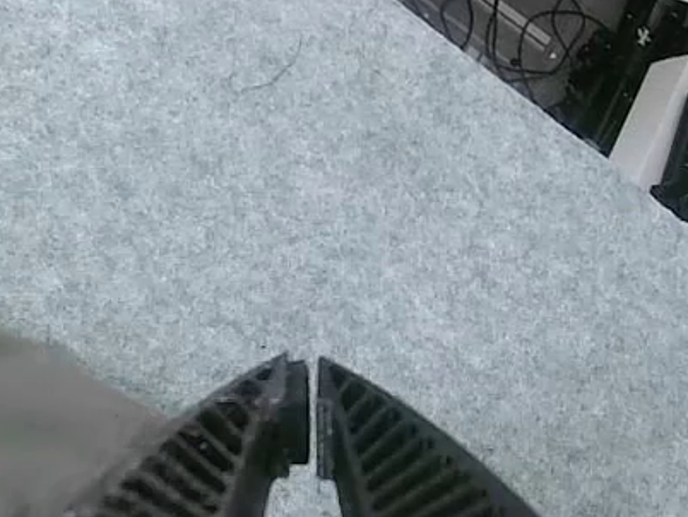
depth of the surface at (134, 108) -> 32.7 cm
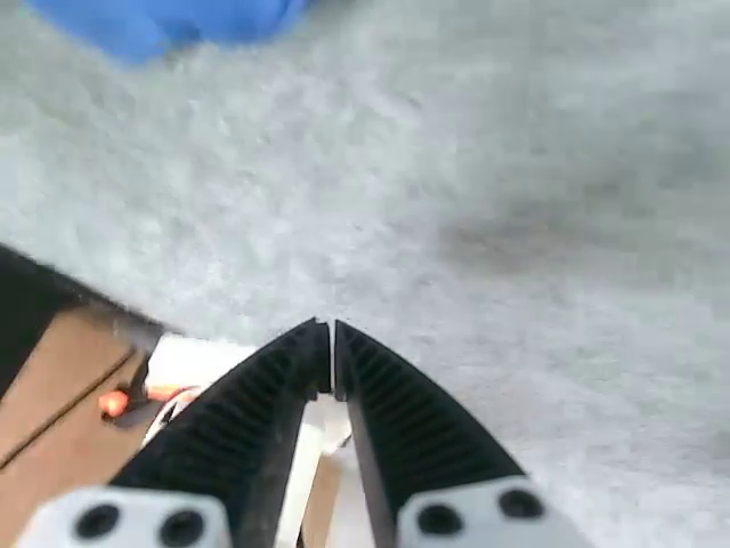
depth of the surface at (617, 420) -> 19.5 cm
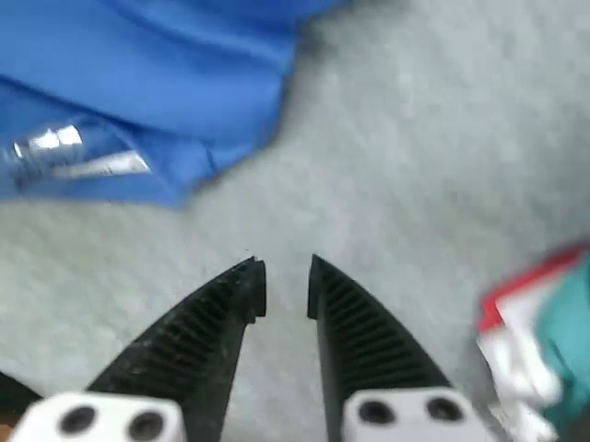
depth of the surface at (283, 96) -> 16.2 cm
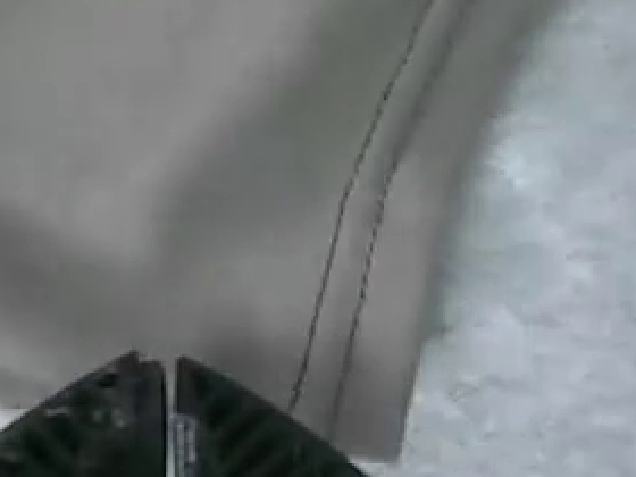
depth of the surface at (423, 389) -> 19.6 cm
